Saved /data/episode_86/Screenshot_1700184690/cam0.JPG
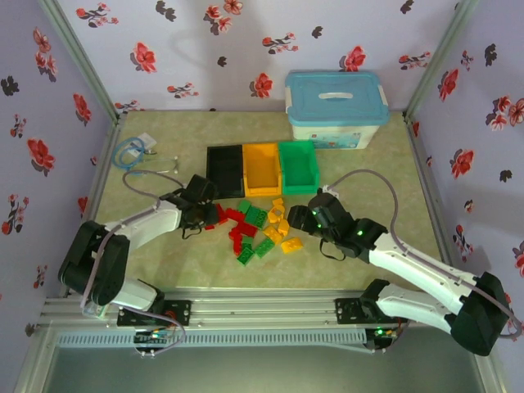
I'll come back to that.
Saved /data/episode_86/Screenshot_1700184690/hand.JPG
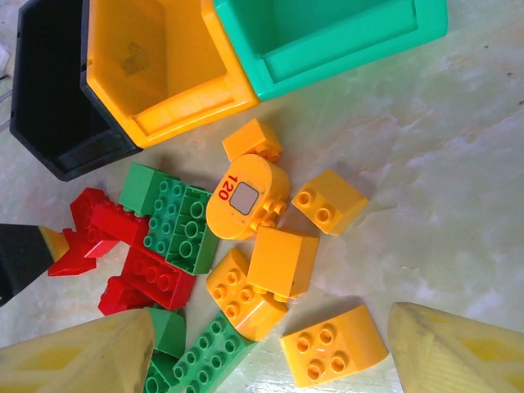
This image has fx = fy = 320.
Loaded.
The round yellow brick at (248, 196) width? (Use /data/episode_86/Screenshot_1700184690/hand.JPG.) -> 0.048 m
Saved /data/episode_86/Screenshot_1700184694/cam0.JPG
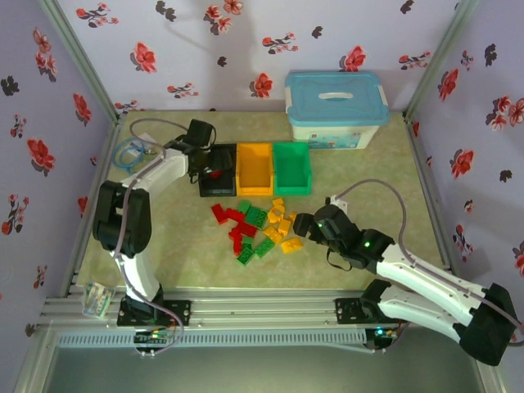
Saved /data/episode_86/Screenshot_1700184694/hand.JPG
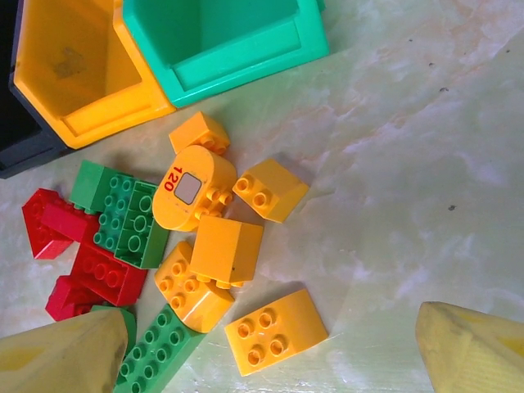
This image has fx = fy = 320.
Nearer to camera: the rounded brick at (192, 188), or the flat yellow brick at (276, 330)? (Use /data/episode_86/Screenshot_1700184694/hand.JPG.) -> the flat yellow brick
